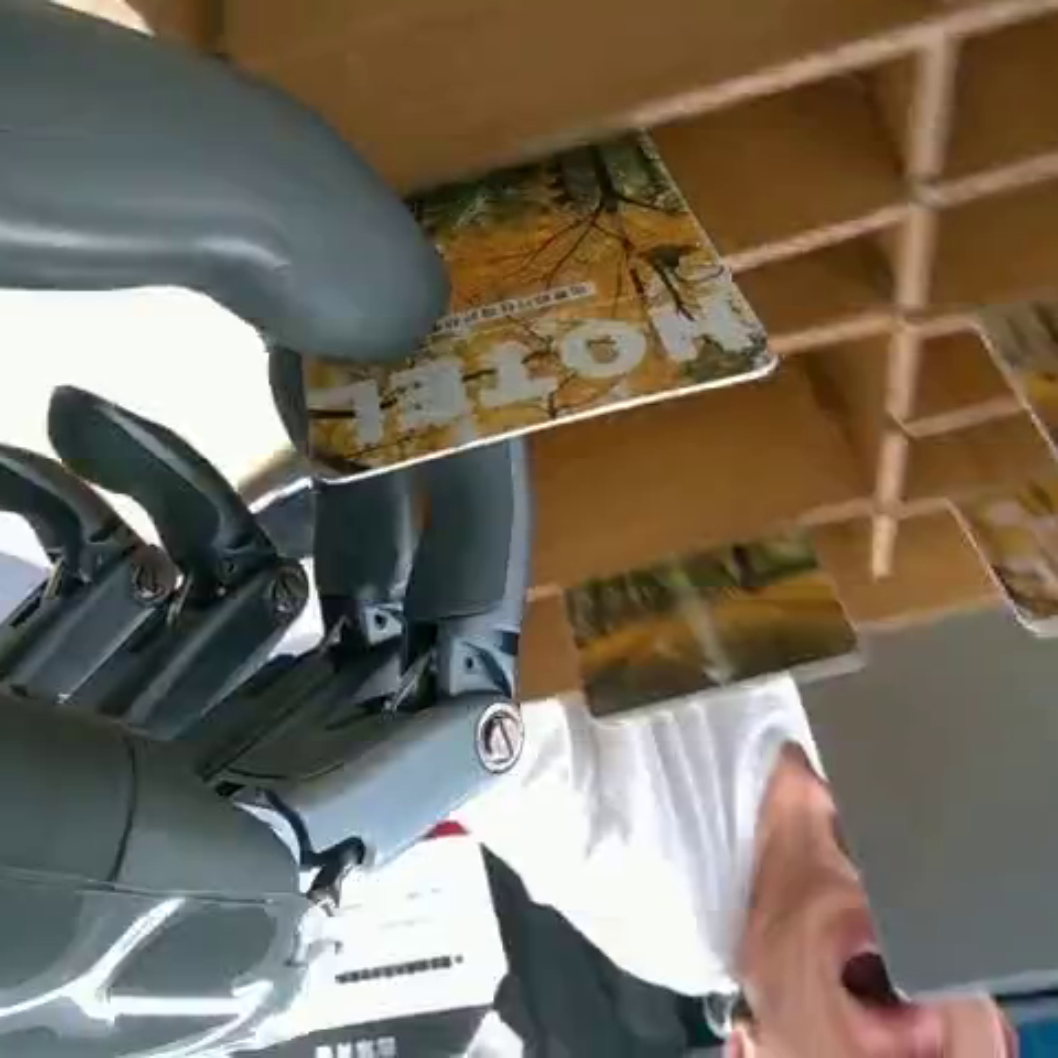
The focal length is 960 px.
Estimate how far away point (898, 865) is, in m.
0.35
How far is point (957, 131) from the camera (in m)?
0.15
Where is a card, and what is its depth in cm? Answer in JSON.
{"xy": [721, 618], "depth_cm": 20.7}
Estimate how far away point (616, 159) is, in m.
0.14
